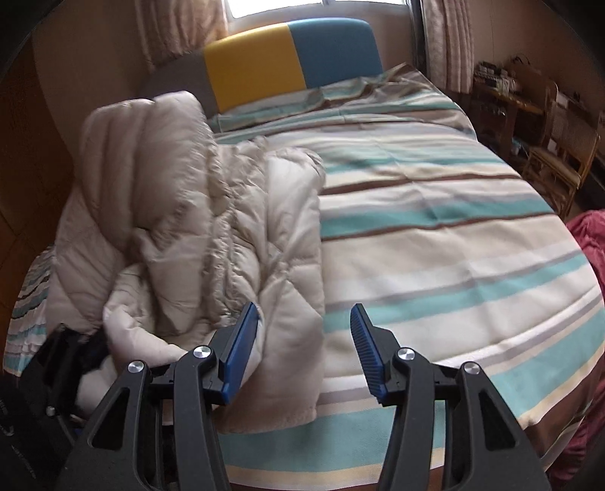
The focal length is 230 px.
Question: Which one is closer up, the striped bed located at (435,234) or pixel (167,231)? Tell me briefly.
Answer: Pixel (167,231), it seems.

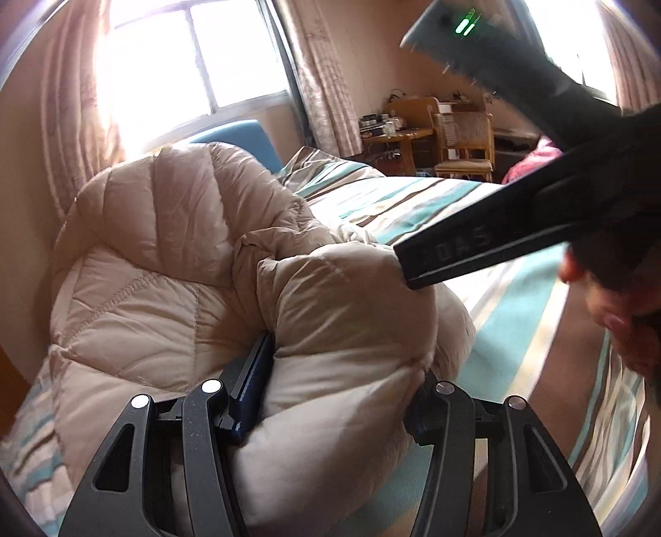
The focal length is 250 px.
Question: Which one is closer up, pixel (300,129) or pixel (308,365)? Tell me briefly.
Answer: Pixel (308,365), it seems.

